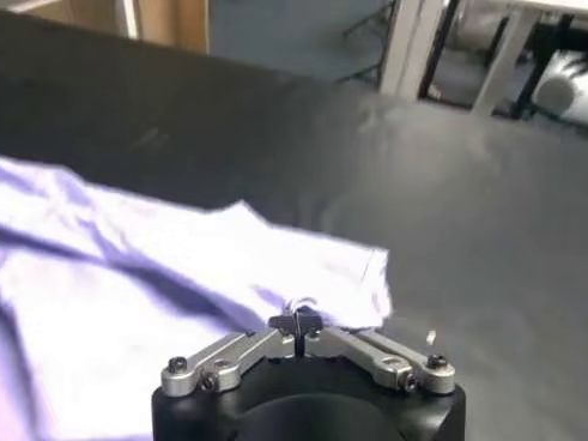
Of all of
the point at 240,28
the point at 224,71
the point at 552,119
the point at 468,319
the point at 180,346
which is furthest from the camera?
the point at 240,28

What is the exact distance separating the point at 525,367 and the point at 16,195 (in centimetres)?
39.7

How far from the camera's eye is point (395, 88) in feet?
4.040

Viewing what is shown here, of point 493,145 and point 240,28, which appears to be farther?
point 240,28

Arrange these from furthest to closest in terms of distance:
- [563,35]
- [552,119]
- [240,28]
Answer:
1. [240,28]
2. [552,119]
3. [563,35]

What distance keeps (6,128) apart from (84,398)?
334 millimetres

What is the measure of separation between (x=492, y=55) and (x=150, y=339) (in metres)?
3.417

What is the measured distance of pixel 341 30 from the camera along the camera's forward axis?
3297mm

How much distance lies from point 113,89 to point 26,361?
370 mm

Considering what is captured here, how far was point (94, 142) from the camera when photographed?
406 millimetres

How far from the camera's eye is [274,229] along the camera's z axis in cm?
33.0

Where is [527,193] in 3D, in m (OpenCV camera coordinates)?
(0.243, -0.028, 0.420)

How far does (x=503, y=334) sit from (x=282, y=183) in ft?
0.738

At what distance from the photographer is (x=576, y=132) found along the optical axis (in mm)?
2336

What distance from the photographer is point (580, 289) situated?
1.081 ft

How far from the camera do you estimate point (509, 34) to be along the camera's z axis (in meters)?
1.233

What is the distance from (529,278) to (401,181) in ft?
0.476

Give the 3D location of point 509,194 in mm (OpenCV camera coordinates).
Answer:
(221, -26, 415)

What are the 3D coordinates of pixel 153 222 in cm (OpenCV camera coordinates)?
(-11.1, 0.1, 30.6)

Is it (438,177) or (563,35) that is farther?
(563,35)

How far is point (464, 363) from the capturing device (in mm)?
268

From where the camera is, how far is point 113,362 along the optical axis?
0.234 metres
